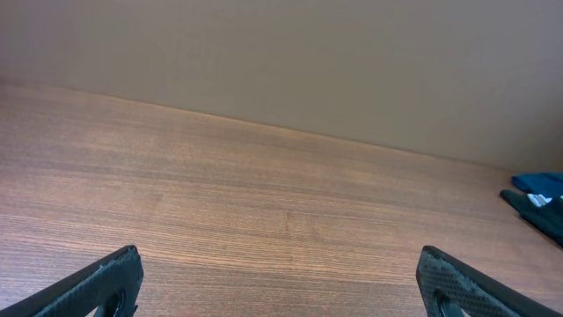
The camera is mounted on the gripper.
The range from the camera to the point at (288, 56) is 54 centimetres.
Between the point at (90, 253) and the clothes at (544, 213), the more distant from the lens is the clothes at (544, 213).
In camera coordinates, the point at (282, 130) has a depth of 61 centimetres.
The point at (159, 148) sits 44 centimetres from the camera.
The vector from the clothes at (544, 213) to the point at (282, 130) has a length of 53 centimetres.
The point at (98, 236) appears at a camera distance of 28 centimetres.
